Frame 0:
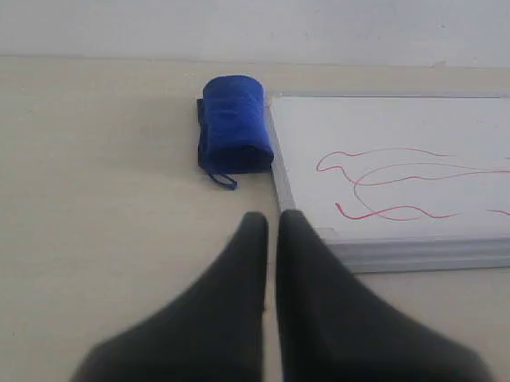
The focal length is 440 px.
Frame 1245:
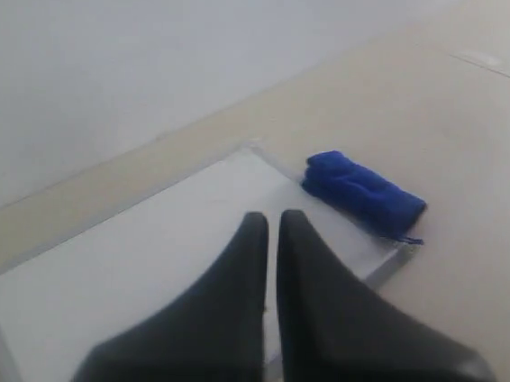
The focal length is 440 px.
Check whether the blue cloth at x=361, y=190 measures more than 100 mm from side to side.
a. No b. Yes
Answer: a.
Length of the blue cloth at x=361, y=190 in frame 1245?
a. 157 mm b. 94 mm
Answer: a.
